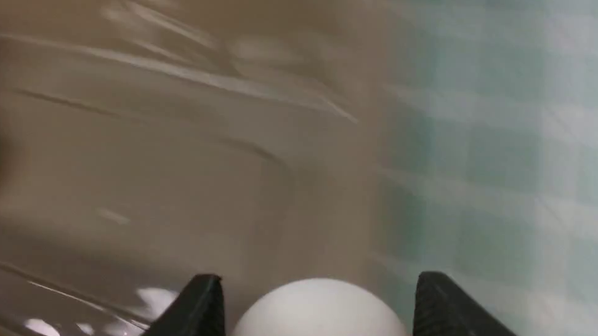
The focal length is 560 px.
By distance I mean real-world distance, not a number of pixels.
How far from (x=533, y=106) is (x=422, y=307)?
16.2 centimetres

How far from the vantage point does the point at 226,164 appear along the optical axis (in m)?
0.277

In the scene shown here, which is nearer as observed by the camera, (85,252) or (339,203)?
(339,203)

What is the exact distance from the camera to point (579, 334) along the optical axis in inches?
8.95

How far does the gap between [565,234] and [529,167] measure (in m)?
0.031

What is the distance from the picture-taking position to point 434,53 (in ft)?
0.833

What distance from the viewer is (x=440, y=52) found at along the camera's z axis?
0.831ft

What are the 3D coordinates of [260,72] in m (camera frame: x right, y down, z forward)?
(-0.019, -0.047, 0.277)

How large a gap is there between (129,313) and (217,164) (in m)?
0.088

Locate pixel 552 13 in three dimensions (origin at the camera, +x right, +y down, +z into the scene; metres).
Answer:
(0.109, -0.066, 0.242)

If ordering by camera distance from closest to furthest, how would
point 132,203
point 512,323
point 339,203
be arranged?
point 512,323 < point 339,203 < point 132,203

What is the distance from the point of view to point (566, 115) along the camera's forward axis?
237mm

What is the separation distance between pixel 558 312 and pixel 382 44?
13.9cm

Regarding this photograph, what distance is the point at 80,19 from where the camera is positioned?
292 millimetres

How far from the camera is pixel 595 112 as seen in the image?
23.5cm

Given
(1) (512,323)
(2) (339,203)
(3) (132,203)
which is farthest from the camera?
(3) (132,203)

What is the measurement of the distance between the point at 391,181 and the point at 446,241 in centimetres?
3.6

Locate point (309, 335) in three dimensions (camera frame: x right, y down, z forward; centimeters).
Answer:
(0.2, 2.7, 9.1)

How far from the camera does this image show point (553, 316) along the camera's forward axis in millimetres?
231

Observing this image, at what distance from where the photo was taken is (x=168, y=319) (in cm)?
9.5

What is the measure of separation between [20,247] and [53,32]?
120mm

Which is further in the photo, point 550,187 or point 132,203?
point 132,203
